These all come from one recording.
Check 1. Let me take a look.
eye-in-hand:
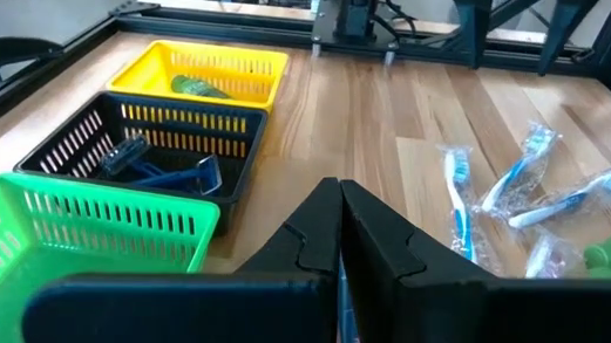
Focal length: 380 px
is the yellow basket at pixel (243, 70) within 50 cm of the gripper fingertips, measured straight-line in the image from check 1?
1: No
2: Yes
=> 2
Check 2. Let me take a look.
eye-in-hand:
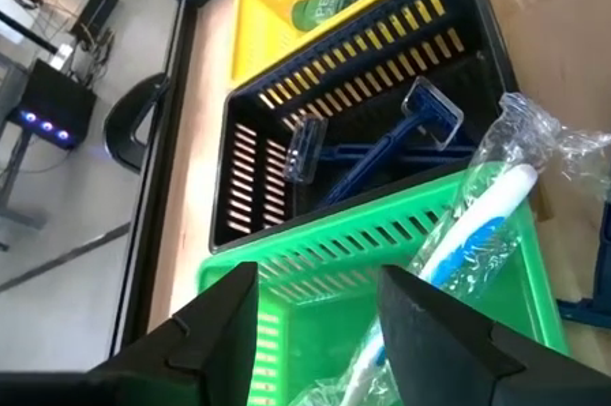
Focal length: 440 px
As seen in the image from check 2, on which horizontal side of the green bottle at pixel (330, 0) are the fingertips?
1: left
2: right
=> 1
